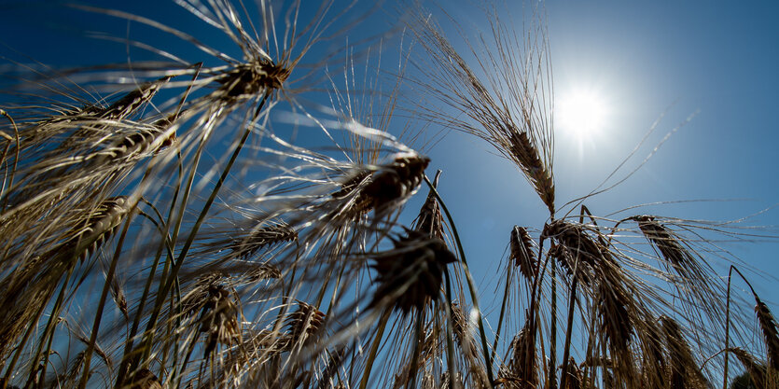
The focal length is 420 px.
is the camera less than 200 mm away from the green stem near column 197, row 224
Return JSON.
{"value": false}
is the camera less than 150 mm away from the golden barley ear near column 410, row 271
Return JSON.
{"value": false}
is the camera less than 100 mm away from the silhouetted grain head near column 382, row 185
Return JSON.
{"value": false}
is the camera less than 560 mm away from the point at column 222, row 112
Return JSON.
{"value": true}
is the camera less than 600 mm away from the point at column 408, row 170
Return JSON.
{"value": true}
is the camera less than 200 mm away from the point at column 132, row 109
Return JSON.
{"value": false}
